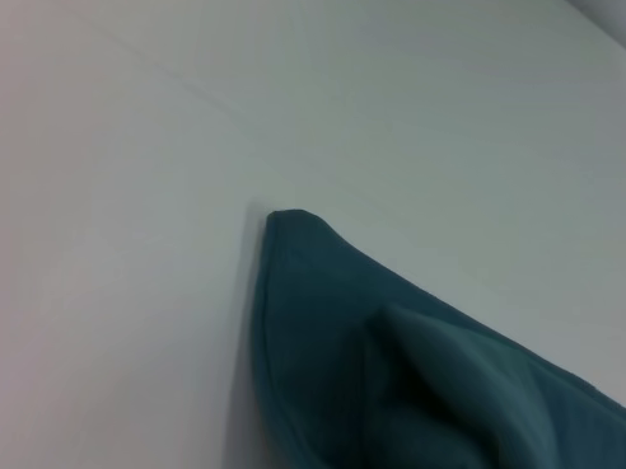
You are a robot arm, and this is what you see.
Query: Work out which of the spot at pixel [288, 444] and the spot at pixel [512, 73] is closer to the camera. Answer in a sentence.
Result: That's the spot at pixel [288, 444].
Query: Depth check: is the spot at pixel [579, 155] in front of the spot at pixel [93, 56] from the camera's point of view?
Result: No
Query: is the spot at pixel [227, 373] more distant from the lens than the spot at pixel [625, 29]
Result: No
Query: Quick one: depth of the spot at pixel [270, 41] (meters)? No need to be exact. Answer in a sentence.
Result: Its depth is about 0.41 m.
